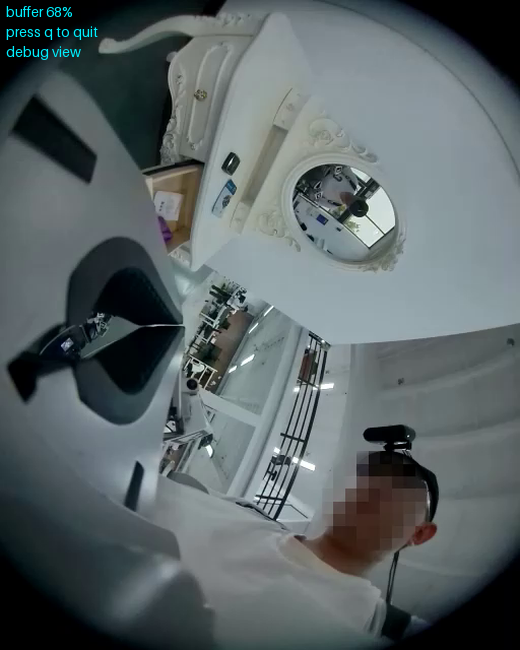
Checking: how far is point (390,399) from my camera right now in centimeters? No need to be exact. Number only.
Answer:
312
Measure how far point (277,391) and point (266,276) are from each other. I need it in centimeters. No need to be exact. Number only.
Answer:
249
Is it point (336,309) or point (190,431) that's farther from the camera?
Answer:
point (336,309)
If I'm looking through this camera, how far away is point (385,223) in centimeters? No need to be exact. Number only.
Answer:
55
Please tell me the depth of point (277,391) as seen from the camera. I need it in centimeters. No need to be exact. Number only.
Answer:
292
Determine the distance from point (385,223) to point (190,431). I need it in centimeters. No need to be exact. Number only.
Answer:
104
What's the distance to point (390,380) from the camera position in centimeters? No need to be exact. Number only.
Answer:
341
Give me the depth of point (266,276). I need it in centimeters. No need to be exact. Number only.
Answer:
112
